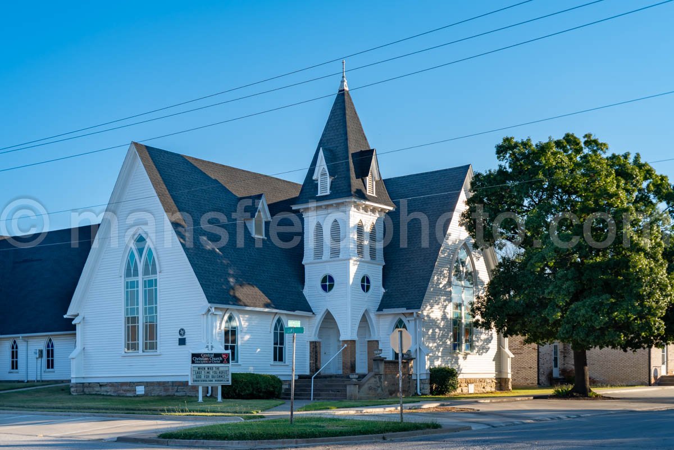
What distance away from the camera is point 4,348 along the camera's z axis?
41.8 m

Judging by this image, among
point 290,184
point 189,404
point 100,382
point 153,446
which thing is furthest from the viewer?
point 290,184

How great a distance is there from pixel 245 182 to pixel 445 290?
11.5m

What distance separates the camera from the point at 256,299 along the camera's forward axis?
3406 centimetres

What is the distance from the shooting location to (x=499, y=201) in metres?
34.1

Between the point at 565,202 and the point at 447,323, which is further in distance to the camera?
the point at 447,323

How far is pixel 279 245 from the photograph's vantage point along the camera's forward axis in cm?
3878

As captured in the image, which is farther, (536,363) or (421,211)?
(536,363)

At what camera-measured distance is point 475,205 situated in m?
34.8

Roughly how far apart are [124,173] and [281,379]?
37.7 feet

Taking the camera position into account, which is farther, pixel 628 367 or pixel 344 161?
pixel 628 367

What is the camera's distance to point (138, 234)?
34.8 metres

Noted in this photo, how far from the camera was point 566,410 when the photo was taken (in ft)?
91.1

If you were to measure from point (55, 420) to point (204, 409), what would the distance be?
4745mm

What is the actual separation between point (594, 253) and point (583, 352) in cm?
540

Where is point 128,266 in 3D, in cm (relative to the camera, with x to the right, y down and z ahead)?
(-924, 186, 3522)

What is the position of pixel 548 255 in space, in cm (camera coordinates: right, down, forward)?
(822, 117, 3083)

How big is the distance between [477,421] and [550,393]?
16827mm

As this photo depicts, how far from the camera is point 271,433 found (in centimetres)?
1794

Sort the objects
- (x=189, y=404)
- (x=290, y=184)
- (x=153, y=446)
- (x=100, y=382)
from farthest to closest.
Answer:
(x=290, y=184)
(x=100, y=382)
(x=189, y=404)
(x=153, y=446)

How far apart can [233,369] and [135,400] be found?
4.16 m

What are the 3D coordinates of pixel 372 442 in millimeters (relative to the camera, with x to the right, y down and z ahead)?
(810, 4927, 18000)

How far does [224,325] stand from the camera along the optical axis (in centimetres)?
3275
